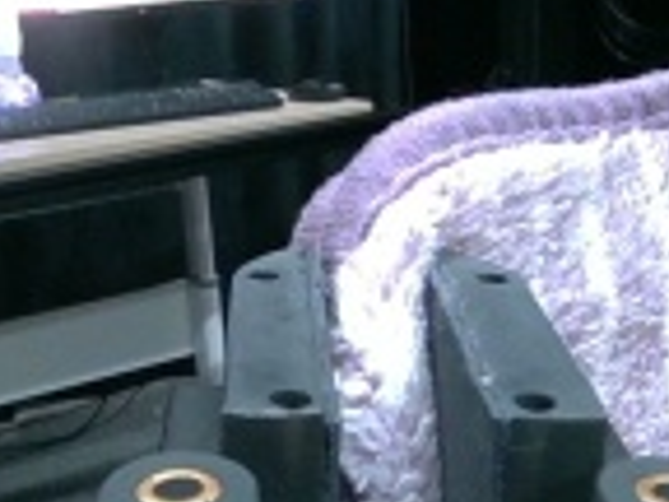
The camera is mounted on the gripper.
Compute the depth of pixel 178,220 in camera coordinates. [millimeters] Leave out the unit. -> 2252
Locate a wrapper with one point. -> no wrapper in view
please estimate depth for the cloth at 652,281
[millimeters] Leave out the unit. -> 133
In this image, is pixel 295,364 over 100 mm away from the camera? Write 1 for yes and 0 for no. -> 0
